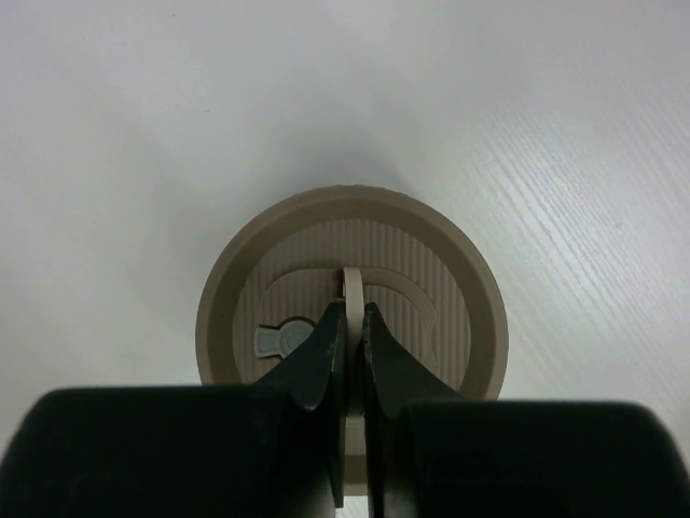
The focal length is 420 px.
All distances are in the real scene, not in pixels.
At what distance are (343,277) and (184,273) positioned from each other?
0.103 m

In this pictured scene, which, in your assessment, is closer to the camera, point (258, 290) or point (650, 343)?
point (258, 290)

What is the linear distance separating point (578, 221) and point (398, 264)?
0.361ft

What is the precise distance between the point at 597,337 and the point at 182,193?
218 mm

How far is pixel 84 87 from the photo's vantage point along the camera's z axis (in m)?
0.202

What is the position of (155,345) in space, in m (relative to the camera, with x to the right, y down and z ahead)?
(-0.099, 0.044, 0.213)

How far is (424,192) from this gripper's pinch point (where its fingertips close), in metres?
0.082

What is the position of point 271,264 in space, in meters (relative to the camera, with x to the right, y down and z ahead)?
(-0.028, 0.002, 0.149)

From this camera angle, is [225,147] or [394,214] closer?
[394,214]

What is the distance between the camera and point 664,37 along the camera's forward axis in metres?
0.194

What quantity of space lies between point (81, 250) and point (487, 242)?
0.202 metres

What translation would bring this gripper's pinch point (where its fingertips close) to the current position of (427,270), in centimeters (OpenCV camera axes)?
(2.6, -1.5, 0.1)

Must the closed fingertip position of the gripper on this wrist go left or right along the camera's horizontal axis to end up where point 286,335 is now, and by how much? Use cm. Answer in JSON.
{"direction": "left", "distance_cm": 2.3}

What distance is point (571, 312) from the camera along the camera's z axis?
20.8cm

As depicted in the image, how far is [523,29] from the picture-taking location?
0.195 meters

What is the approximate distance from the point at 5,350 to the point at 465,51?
27.4cm

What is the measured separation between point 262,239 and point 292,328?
0.033m

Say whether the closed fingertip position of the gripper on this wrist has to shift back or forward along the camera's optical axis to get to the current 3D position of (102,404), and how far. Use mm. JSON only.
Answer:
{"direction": "back", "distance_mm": 115}

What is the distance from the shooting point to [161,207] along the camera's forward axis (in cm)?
20.6

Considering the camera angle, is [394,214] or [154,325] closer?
[394,214]

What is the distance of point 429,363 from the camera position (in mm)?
150

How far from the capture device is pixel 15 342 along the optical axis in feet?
0.704

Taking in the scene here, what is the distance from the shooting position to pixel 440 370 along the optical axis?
0.151 m

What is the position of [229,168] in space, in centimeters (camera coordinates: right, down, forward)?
(-5.9, -4.4, 20.4)

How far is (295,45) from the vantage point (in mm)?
198
